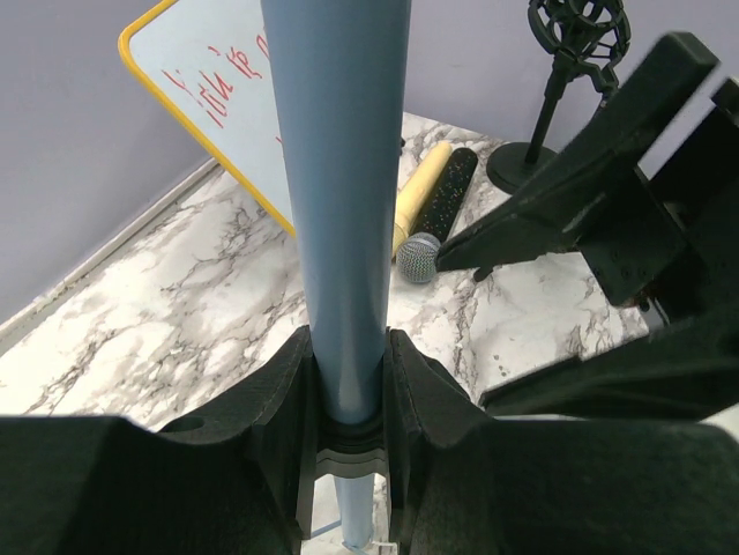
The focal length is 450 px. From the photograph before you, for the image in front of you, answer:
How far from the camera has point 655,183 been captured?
185mm

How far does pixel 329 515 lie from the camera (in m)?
0.353

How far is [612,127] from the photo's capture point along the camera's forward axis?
16.8cm

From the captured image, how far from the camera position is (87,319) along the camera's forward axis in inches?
18.29

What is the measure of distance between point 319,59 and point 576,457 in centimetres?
5.4

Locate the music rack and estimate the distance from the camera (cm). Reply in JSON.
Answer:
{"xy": [335, 174], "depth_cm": 7.0}

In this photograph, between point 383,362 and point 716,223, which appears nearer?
point 383,362

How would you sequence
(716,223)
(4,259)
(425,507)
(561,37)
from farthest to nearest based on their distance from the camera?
(4,259), (561,37), (716,223), (425,507)

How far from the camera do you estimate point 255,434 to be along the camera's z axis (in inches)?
2.63

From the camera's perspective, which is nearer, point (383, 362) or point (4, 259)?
point (383, 362)

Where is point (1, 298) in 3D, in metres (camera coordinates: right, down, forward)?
(-0.378, 0.016, 0.455)

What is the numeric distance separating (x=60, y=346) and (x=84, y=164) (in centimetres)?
19.3

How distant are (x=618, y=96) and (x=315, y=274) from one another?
5.80 inches

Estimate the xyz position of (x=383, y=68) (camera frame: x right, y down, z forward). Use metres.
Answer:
(0.001, -0.029, 0.061)

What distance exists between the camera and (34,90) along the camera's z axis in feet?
1.341

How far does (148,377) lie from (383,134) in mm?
430

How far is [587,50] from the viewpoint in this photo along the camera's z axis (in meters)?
0.402

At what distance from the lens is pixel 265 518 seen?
0.235 feet
